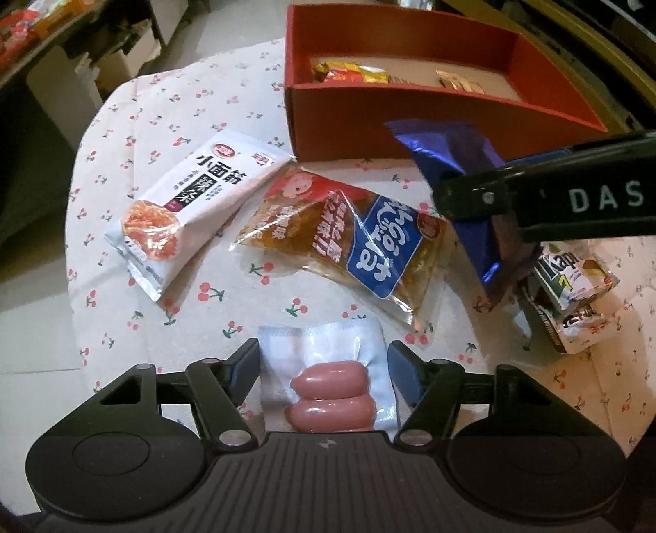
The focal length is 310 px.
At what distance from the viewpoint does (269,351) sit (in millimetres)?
158

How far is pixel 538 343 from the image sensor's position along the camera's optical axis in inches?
6.66

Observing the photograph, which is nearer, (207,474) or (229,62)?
(207,474)

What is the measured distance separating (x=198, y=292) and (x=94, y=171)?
18.0cm

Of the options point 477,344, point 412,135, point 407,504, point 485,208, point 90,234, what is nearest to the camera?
point 407,504

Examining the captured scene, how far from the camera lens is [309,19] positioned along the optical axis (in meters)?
0.24

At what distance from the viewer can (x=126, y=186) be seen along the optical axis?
216mm

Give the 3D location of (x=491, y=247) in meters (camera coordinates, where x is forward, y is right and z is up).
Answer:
(0.124, 0.073, 0.013)

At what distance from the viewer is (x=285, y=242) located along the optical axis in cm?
17.4

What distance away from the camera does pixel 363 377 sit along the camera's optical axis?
145 mm

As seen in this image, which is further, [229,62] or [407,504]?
[229,62]

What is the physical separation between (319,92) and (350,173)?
2.75 inches

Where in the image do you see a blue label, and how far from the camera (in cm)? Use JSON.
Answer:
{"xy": [384, 247], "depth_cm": 17.0}

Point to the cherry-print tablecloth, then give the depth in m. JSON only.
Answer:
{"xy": [172, 123], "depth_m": 0.246}

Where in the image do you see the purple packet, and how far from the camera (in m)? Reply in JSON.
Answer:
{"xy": [447, 152], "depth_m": 0.128}

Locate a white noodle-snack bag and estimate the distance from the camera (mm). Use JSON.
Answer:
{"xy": [185, 209], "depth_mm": 178}

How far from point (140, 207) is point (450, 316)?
0.693 feet

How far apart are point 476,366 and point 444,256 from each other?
2.88 inches

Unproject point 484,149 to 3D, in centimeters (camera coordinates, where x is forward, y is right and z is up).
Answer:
(14.4, 8.7, 7.0)

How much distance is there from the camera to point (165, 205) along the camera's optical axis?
0.18 meters

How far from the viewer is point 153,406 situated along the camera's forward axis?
6.6 cm
